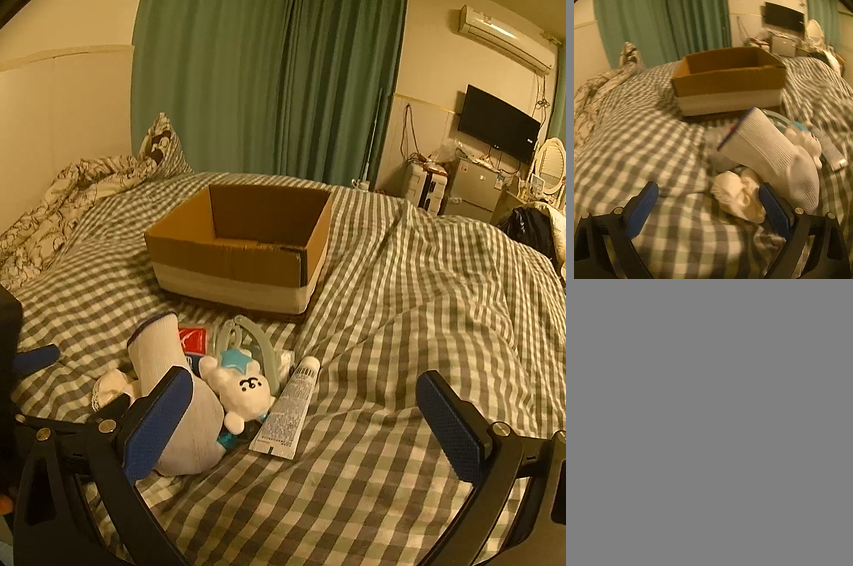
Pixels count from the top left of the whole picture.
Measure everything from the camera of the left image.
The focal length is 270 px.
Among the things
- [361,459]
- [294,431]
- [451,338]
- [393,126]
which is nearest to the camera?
[361,459]

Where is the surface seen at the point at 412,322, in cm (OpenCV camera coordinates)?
(13.5, 4.1, 25.8)

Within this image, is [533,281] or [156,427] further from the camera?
[533,281]

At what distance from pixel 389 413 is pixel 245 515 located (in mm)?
124

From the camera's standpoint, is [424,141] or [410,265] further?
[424,141]

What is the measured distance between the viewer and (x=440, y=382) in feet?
0.277

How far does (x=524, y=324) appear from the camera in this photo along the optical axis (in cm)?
30.7

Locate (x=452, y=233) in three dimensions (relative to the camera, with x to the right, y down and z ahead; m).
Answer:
(0.329, -0.100, 0.443)

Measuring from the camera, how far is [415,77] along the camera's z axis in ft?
4.845

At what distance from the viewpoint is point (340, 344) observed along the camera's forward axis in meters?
0.280

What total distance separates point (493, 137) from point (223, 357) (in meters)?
2.441

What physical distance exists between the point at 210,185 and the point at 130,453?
456 millimetres

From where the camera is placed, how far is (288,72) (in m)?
1.752

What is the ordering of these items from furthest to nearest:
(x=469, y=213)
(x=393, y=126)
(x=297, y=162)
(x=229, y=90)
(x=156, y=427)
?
(x=297, y=162), (x=393, y=126), (x=469, y=213), (x=229, y=90), (x=156, y=427)

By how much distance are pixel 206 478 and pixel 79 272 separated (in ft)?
0.953

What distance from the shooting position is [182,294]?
1.193 feet

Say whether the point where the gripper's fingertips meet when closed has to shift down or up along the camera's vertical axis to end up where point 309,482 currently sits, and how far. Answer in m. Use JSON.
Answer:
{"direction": "down", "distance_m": 0.081}

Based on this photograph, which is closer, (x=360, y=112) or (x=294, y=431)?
(x=294, y=431)

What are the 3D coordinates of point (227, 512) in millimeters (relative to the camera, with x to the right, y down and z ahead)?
(-39, 142, 120)

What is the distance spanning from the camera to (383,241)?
475mm

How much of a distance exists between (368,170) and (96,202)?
6.995ft

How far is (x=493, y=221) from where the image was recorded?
1.562 metres

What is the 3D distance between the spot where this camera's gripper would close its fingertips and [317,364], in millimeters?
131

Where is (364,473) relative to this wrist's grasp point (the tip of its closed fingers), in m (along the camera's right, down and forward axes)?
(0.036, 0.075, 0.000)

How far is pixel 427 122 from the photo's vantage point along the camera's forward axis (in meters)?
1.640

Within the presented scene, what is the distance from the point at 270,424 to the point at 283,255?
0.535ft

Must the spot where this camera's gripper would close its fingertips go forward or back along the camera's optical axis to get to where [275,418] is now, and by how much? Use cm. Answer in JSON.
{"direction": "forward", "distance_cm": 6.0}
